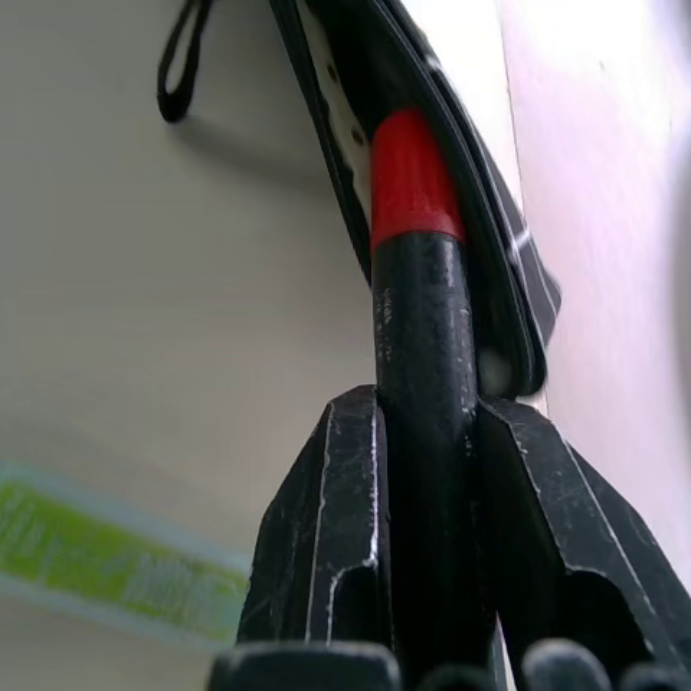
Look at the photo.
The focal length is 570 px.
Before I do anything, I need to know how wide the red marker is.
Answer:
0.015 metres
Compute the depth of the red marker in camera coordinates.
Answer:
0.106 metres
